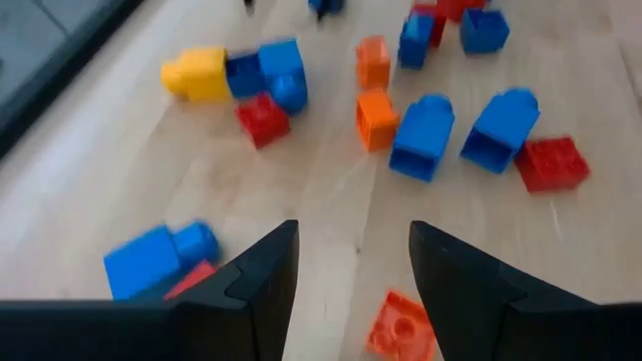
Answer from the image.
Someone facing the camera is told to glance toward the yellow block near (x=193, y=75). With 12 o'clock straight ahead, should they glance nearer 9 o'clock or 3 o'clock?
3 o'clock
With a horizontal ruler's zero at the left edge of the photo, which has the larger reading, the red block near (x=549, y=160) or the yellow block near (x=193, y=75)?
The red block
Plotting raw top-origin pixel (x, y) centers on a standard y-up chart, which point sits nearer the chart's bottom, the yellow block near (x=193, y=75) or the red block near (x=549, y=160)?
The yellow block
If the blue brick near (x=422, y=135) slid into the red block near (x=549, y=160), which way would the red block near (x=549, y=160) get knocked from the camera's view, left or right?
Right
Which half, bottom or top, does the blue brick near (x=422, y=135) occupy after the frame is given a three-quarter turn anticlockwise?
Bottom
